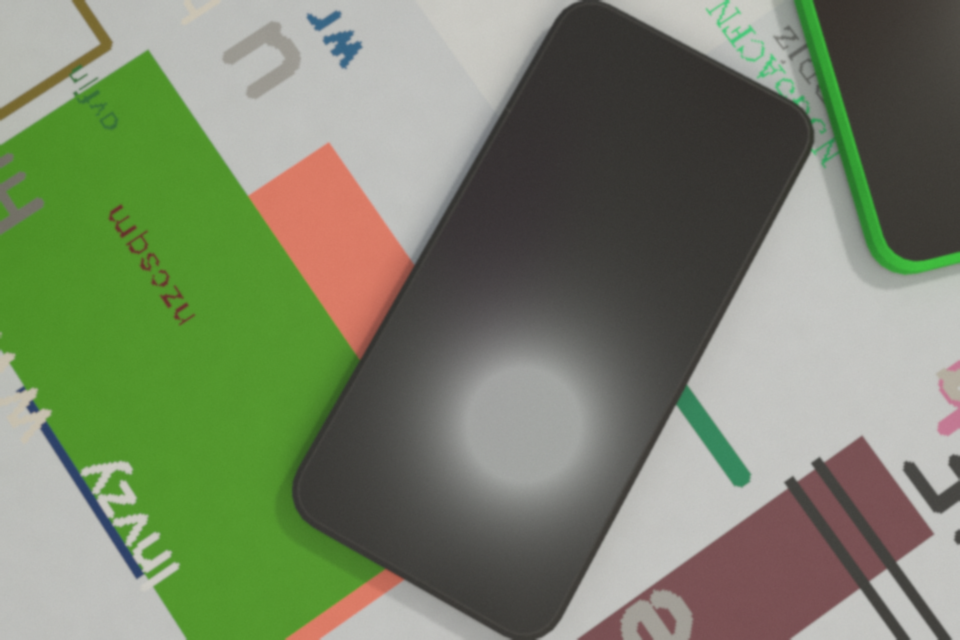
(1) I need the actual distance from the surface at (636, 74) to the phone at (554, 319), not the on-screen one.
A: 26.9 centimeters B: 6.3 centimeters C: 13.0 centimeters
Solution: B
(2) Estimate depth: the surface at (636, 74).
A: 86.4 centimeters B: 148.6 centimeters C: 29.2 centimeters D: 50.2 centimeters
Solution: C
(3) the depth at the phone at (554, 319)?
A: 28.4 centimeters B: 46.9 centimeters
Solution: A
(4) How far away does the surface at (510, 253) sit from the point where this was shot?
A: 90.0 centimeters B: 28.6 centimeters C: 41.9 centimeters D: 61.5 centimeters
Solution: B
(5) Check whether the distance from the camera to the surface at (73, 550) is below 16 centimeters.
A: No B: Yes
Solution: A
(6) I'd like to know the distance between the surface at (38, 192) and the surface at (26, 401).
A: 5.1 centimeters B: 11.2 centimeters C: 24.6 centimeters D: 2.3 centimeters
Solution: A
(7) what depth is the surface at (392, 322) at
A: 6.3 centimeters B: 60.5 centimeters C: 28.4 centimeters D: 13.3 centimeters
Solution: C
